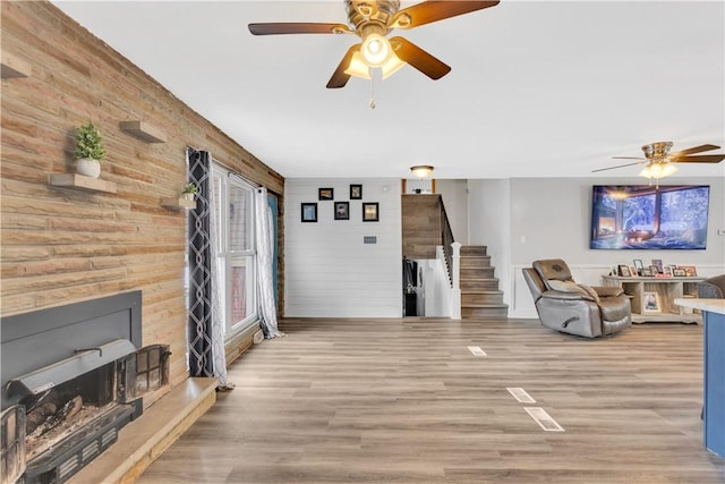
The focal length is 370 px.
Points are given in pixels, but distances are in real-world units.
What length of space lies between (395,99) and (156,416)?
2.83 m

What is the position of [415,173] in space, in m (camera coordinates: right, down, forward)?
(0.79, -1.02, 5.50)

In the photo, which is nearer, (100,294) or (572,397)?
(100,294)

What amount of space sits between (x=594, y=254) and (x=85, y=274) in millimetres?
7034

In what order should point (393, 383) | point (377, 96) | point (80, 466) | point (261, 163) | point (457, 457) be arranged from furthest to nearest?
point (261, 163)
point (393, 383)
point (377, 96)
point (457, 457)
point (80, 466)

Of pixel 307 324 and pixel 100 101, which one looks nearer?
pixel 100 101

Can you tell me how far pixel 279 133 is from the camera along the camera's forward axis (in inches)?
149

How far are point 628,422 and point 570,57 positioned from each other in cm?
261

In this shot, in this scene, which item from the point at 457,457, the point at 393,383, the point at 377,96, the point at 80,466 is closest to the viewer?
the point at 80,466

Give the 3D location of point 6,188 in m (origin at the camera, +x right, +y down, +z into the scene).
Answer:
(-1.51, -0.23, 1.55)

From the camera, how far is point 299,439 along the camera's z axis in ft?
8.21

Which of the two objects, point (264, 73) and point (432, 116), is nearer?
point (264, 73)

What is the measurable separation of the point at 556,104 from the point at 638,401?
256 cm

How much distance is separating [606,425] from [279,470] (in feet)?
7.64

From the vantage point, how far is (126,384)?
2.22 m

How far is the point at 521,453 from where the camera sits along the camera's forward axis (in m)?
2.33

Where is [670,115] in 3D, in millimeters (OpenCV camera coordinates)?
(2704, -1116, 3223)

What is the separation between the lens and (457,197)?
967 centimetres

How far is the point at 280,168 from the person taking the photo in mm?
5598

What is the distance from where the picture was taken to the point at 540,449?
2.38 m

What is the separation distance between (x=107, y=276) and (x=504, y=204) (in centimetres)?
618

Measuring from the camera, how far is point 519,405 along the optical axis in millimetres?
2998

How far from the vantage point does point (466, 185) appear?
9.60 metres
